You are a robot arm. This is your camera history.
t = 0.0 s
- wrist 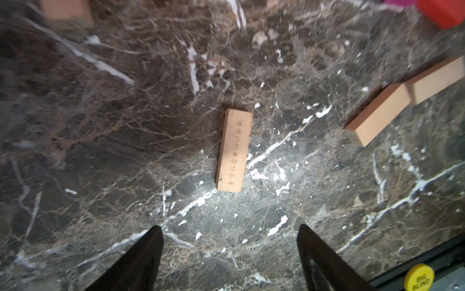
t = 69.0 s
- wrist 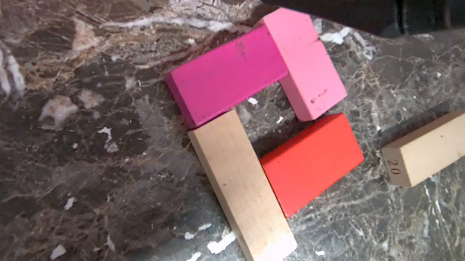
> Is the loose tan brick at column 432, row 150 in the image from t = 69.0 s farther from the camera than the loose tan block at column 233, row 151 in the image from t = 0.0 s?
Yes
